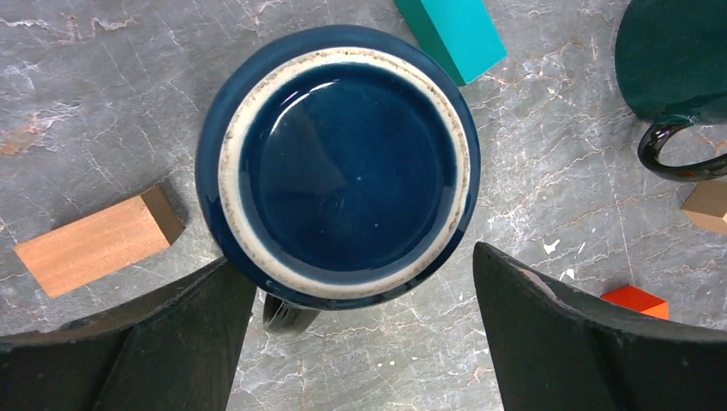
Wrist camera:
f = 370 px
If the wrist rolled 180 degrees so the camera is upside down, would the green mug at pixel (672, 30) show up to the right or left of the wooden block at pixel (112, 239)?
left
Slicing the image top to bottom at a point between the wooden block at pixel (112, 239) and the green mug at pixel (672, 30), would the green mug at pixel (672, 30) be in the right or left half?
right
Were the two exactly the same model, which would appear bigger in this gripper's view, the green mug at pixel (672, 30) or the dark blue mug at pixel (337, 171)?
the dark blue mug
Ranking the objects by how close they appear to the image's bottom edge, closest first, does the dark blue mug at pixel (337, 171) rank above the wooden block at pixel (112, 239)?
no
